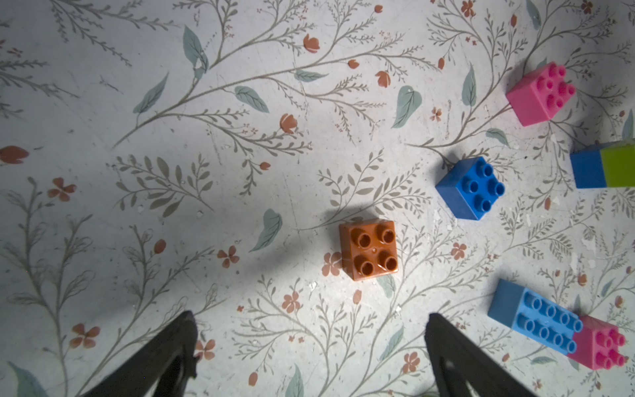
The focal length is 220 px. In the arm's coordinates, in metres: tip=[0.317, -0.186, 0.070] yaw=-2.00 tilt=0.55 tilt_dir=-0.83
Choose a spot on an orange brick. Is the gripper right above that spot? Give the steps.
Orange brick: at (367, 237)
Where the gripper would land: (299, 282)
Gap right in the picture ≈ 0.038 m
Gap up in the picture ≈ 0.030 m
Picture right, in the arm's axes = (cos(yaw), sin(yaw)) = (cos(-2.00), sin(-2.00)) = (-0.416, -0.909)
Picture up, in the arm's axes = (-sin(yaw), cos(yaw)) = (0.909, -0.416)
Move = gap right × picture right + gap up × picture up = 0.038 × (-0.416, -0.909) + 0.030 × (0.909, -0.416) = (0.011, -0.047) m
Target = tip + move = (0.317, -0.186) + (0.011, -0.047) = (0.328, -0.233) m
Distance to move = √(0.011² + (-0.047)²) = 0.048 m
Lined up (within 0.02 m)? 0.048 ≥ 0.02, so no
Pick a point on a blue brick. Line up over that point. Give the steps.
Blue brick: at (519, 308)
Where the gripper would land: (299, 282)
Gap right in the picture ≈ 0.166 m
Gap up in the picture ≈ -0.026 m
Picture right, in the arm's axes = (cos(yaw), sin(yaw)) = (cos(-2.00), sin(-2.00)) = (-0.416, -0.909)
Picture up, in the arm's axes = (-sin(yaw), cos(yaw)) = (0.909, -0.416)
Move = gap right × picture right + gap up × picture up = 0.166 × (-0.416, -0.909) + (-0.026) × (0.909, -0.416) = (-0.093, -0.140) m
Target = tip + move = (0.317, -0.186) + (-0.093, -0.140) = (0.224, -0.326) m
Distance to move = √((-0.093)² + (-0.140)²) = 0.168 m
Lined up to begin with (within 0.02 m)? 0.168 ≥ 0.02, so no
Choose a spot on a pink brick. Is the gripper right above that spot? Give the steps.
Pink brick: at (541, 93)
Where the gripper would land: (299, 282)
Gap right in the picture ≈ 0.185 m
Gap up in the picture ≈ 0.127 m
Picture right, in the arm's axes = (cos(yaw), sin(yaw)) = (cos(-2.00), sin(-2.00)) = (-0.416, -0.909)
Picture up, in the arm's axes = (-sin(yaw), cos(yaw)) = (0.909, -0.416)
Move = gap right × picture right + gap up × picture up = 0.185 × (-0.416, -0.909) + 0.127 × (0.909, -0.416) = (0.038, -0.221) m
Target = tip + move = (0.317, -0.186) + (0.038, -0.221) = (0.355, -0.407) m
Distance to move = √(0.038² + (-0.221)²) = 0.224 m
Lined up (within 0.02 m)? 0.224 ≥ 0.02, so no
